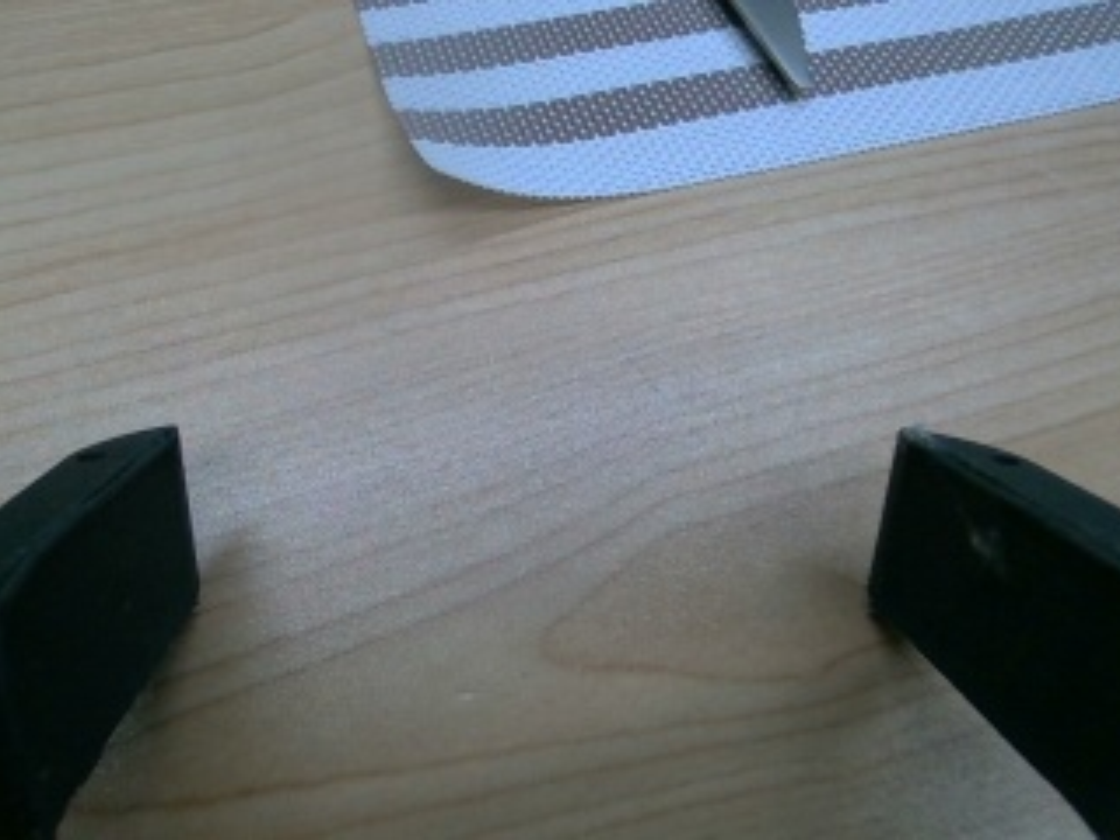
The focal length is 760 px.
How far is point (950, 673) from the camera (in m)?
0.08
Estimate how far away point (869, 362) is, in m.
0.12
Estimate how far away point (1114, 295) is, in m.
0.12
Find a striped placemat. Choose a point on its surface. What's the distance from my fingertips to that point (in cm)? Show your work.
Where the fingertips would meet: at (524, 471), depth ≈ 11.4 cm
Striped placemat: at (565, 96), depth ≈ 13.9 cm
Forward = object depth - fingertip depth = 13.9 - 11.4 = 2.5 cm
Right of the fingertips ≈ 1.0 cm
Down from the fingertips ≈ -6.7 cm
Distance = sqrt(forward^2 + right^2 + down^2) = sqrt(2.5^2 + 1.0^2 + (-6.7)^2) = 7.2 cm
